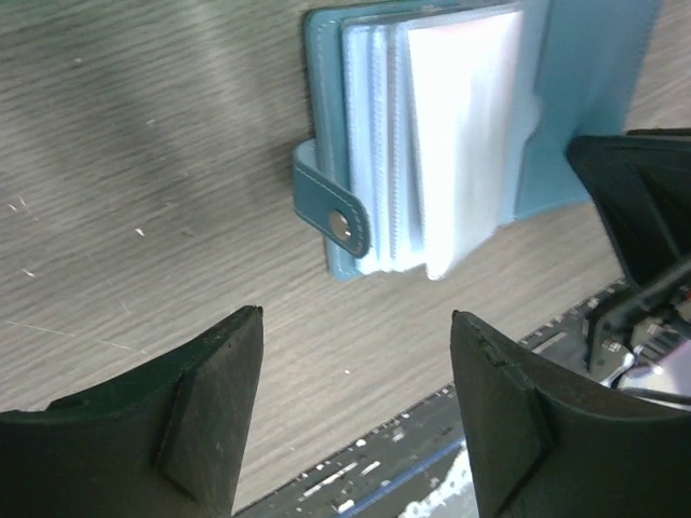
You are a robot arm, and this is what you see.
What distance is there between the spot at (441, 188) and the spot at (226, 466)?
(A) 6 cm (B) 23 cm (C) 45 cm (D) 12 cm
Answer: (D)
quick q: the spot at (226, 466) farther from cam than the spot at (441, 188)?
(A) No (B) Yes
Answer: (A)
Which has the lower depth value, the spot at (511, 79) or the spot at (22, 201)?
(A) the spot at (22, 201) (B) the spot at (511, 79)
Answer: (A)
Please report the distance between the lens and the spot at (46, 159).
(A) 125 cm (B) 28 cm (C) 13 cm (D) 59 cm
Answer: (C)
